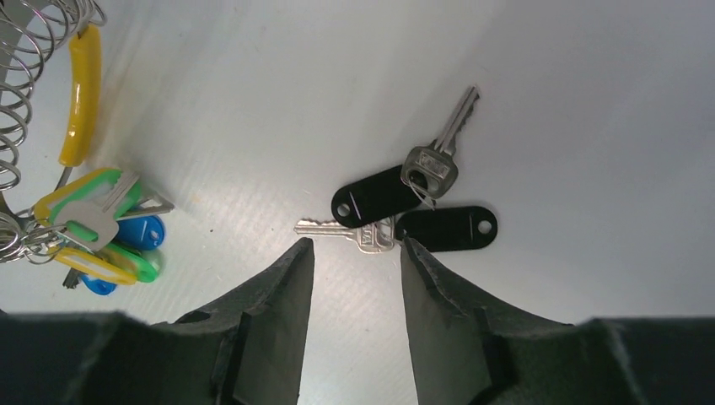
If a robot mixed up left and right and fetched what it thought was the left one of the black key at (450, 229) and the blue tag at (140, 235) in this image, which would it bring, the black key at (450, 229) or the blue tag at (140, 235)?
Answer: the black key
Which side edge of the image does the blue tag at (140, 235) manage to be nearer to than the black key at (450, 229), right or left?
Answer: left
